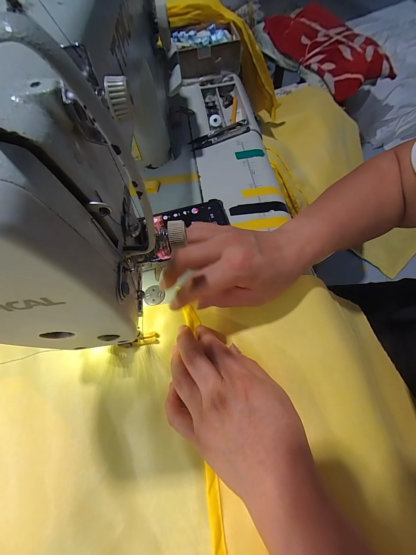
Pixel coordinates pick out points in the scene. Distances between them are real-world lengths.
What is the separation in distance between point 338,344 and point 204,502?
183 millimetres

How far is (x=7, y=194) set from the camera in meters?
0.073

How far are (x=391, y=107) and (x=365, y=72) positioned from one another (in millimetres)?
401

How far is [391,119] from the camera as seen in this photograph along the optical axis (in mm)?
1296

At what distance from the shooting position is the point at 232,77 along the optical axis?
0.503 m

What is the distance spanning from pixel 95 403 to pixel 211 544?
13.9cm

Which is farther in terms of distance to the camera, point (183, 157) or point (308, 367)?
point (183, 157)

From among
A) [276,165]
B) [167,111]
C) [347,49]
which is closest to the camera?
[167,111]

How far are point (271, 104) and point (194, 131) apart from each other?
35.7 centimetres

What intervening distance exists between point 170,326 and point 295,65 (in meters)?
1.477

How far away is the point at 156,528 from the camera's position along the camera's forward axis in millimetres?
189

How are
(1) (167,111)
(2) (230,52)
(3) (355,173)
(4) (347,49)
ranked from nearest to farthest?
(3) (355,173)
(1) (167,111)
(2) (230,52)
(4) (347,49)

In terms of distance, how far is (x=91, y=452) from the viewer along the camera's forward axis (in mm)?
209

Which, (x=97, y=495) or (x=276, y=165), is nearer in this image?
(x=97, y=495)

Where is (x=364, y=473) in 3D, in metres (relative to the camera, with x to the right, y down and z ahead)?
(0.122, 0.154, 0.197)

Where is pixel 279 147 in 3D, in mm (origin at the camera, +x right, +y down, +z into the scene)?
(200, -366, 708)

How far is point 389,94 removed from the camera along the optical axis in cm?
128.5

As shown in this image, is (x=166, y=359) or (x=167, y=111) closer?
(x=166, y=359)

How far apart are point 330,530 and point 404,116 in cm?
178.1

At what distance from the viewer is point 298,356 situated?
0.238 m

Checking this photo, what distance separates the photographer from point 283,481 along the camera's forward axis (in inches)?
6.56

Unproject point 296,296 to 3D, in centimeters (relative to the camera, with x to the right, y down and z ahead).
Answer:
(9.5, 2.1, 27.2)

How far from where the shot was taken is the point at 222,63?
1.611ft
